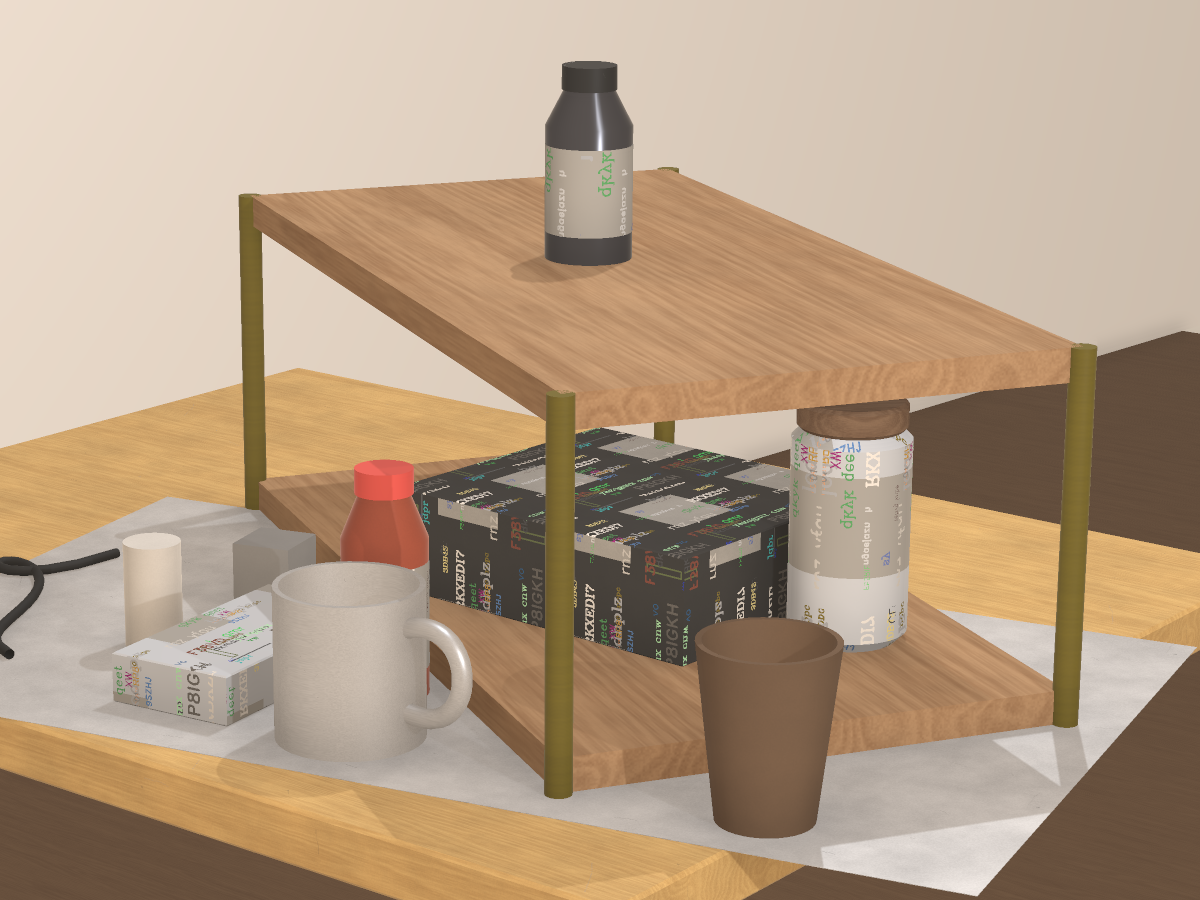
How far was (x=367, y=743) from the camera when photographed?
1527mm

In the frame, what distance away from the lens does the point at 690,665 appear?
1615 millimetres

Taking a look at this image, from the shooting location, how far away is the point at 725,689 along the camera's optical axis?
1419 mm

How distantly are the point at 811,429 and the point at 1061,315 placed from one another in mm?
4538

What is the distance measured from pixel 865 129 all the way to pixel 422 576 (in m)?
4.00

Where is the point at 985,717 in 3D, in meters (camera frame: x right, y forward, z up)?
(0.191, 1.570, -0.132)

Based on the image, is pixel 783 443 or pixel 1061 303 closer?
pixel 783 443

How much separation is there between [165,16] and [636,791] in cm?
296.3

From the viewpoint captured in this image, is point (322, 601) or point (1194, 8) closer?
point (322, 601)

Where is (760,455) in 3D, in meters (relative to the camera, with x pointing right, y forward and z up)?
(0.276, 5.456, -0.009)

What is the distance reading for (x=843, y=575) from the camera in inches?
63.78

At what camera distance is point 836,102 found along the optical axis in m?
5.43

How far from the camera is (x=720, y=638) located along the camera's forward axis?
1.46 metres

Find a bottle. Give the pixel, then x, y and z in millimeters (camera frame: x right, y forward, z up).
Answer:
(588,169), at (-6, 1695, 150)

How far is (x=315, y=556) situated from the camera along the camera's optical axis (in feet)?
5.83

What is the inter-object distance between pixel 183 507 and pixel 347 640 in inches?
17.99

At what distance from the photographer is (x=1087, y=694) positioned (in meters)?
1.63

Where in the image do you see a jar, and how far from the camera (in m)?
(851,521), 1.612 m

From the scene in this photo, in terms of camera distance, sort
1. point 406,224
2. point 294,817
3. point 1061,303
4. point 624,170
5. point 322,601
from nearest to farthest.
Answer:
point 294,817
point 322,601
point 624,170
point 406,224
point 1061,303
